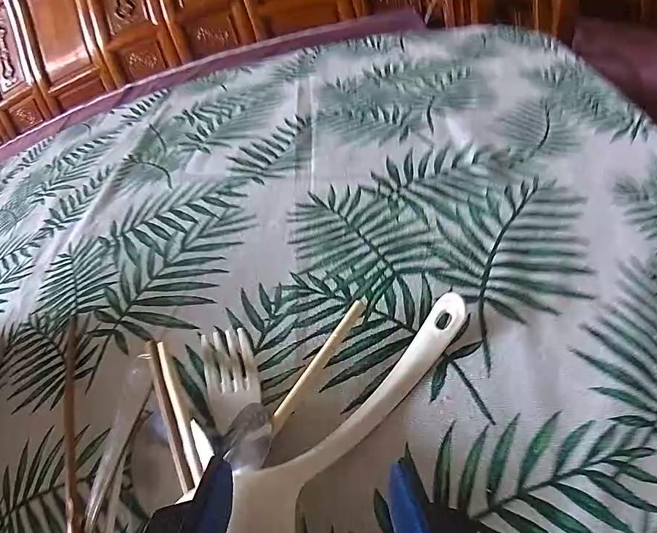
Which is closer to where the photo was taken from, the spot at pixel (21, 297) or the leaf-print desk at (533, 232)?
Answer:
leaf-print desk at (533, 232)
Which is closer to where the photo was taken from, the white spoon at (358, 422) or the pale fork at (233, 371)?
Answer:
white spoon
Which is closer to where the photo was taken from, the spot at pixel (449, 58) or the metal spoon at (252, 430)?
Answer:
metal spoon at (252, 430)
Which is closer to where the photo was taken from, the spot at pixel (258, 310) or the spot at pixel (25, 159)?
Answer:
spot at pixel (258, 310)
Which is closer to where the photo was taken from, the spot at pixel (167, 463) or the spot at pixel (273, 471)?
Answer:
spot at pixel (273, 471)
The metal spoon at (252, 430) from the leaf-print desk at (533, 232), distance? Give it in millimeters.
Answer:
181
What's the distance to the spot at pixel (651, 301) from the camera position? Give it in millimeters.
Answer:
187
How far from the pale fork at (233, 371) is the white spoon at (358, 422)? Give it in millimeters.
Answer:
63
